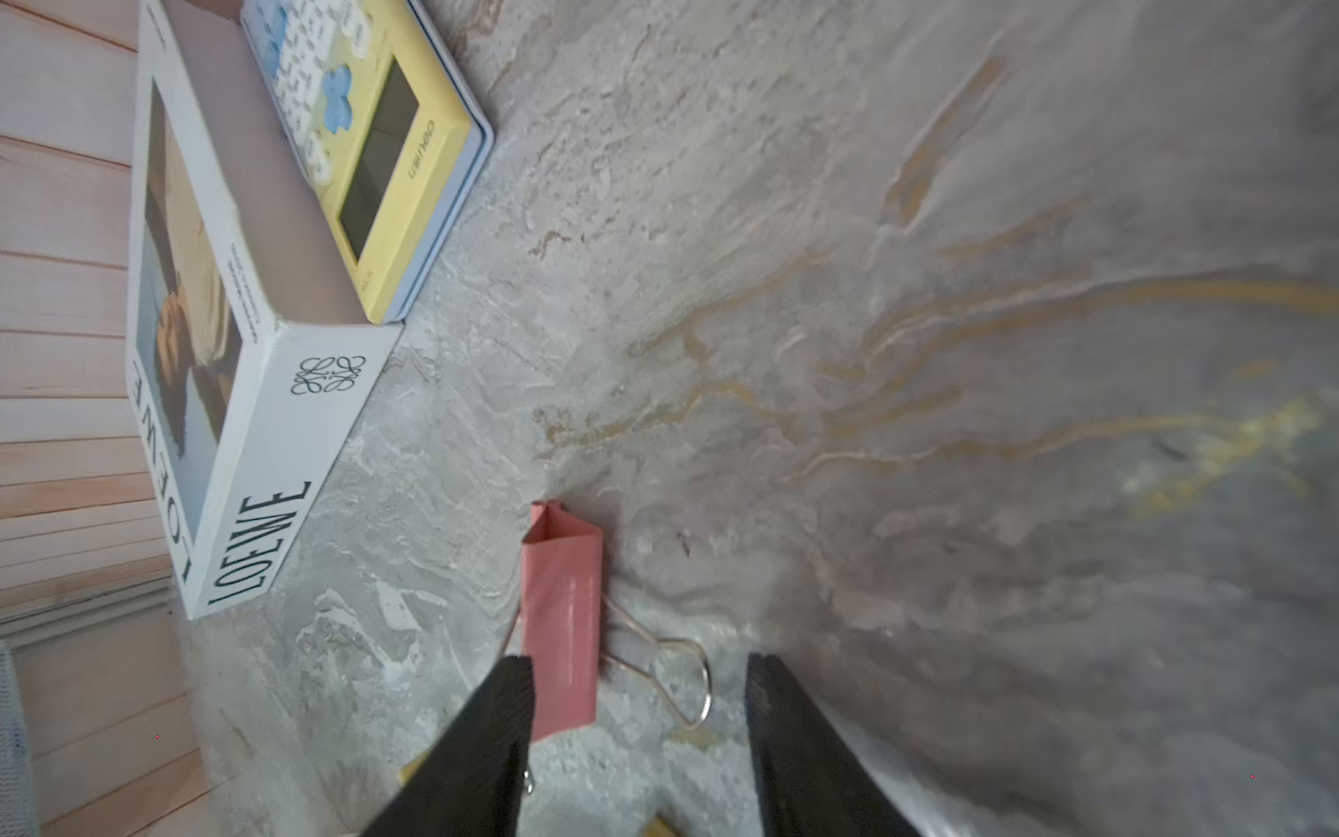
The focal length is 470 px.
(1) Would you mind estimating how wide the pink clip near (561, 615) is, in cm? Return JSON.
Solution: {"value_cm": 2.2}
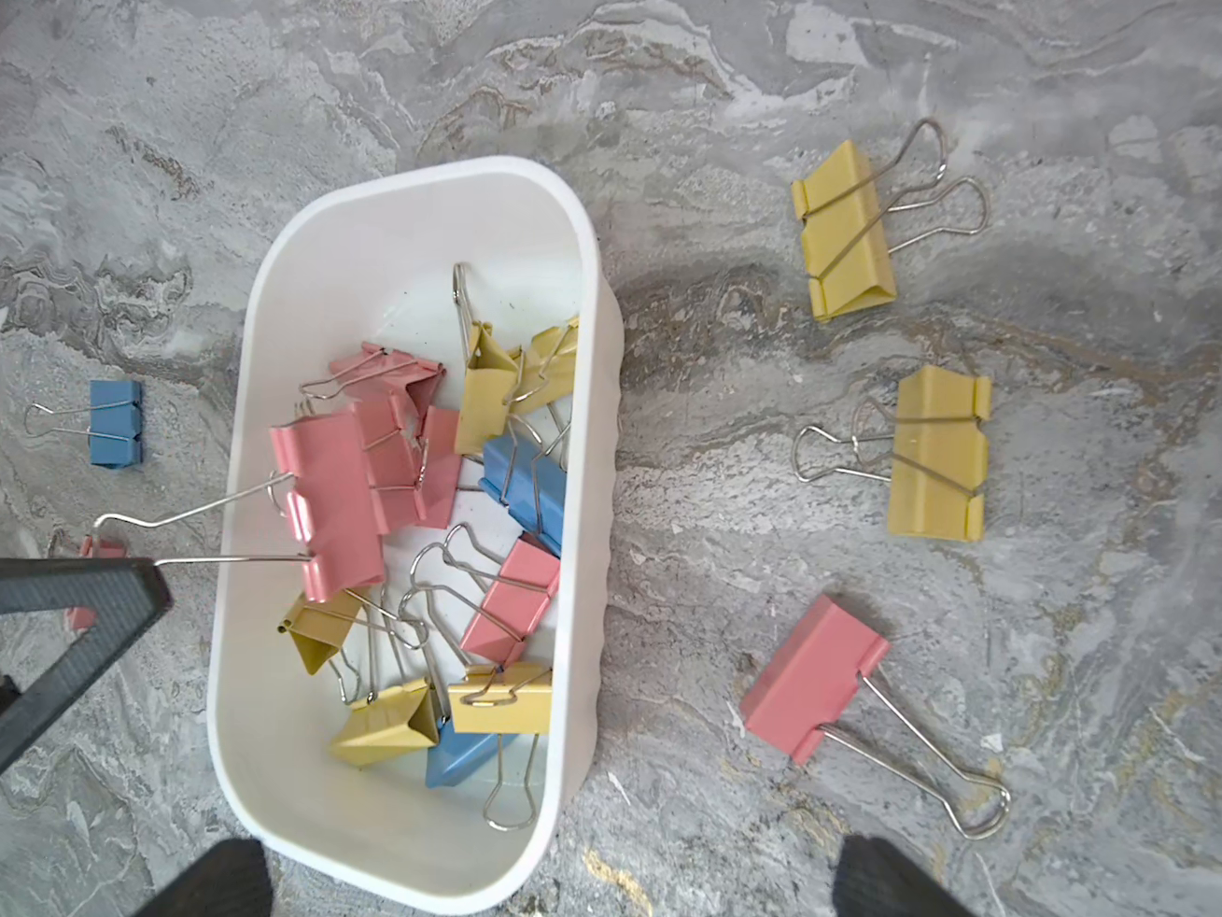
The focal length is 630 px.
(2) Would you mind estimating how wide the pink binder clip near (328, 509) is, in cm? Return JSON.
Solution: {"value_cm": 2.5}
